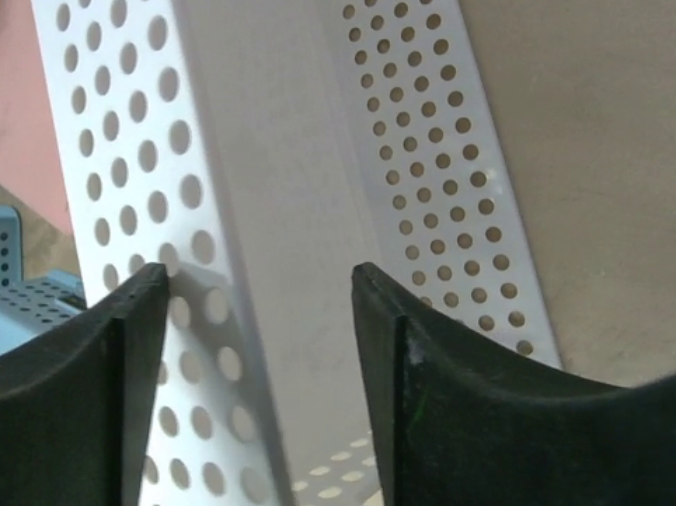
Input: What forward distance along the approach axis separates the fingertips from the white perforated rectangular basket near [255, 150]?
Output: 104 millimeters
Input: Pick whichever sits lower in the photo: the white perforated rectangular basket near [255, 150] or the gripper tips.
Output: the gripper tips
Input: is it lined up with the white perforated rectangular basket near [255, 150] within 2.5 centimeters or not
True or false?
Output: false
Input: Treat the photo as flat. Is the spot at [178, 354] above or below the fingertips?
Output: below
